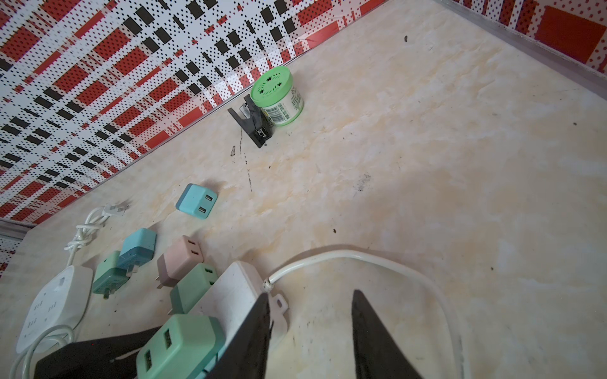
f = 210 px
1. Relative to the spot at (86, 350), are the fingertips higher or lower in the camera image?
higher
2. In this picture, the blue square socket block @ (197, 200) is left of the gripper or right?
left
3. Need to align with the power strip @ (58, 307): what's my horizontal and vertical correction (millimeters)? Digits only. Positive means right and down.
[-367, +204]
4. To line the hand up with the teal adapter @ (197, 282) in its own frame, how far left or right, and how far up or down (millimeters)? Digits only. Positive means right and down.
[-118, +104]
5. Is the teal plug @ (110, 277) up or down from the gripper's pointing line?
down
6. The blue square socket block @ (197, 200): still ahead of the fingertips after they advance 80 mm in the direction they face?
yes
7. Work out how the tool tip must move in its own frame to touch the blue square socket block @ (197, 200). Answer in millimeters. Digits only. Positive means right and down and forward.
[-152, +65, +197]
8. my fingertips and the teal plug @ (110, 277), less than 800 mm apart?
yes
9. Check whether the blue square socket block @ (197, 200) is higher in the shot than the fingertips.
yes
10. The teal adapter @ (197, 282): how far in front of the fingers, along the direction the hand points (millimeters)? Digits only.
100
